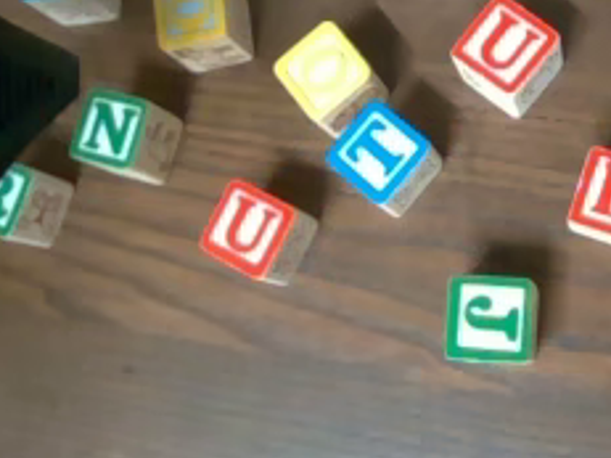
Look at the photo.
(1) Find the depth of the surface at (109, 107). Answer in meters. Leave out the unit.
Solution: 0.362
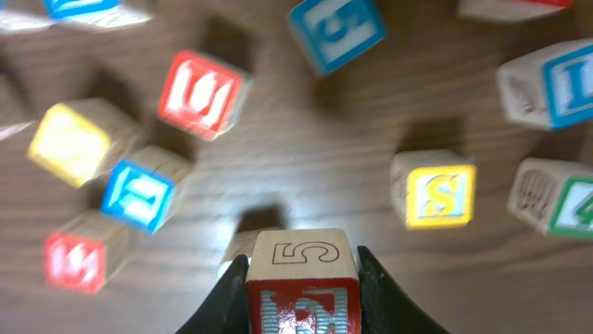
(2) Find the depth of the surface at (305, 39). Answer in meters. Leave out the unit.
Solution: 0.126
